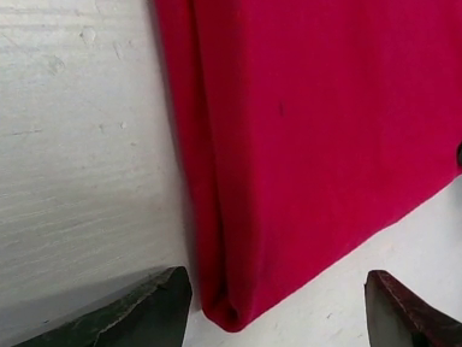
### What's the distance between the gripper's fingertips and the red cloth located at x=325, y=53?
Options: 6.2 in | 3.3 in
3.3 in

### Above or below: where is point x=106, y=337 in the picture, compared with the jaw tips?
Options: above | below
below

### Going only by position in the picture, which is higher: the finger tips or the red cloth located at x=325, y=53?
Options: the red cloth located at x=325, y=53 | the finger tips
the red cloth located at x=325, y=53

